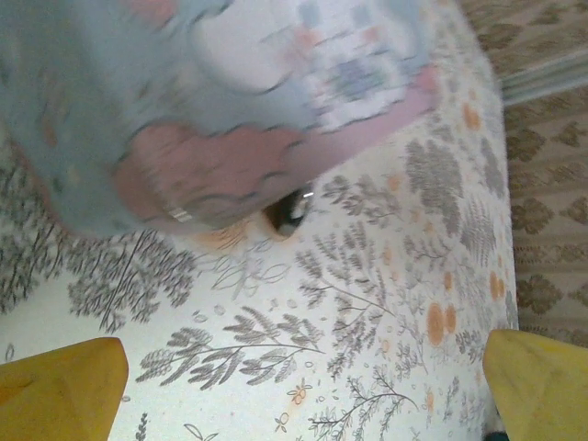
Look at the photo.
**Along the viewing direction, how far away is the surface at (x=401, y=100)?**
15.4 centimetres.

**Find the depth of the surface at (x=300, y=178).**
10.0 centimetres.

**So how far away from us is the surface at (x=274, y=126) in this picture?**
9.4 centimetres.

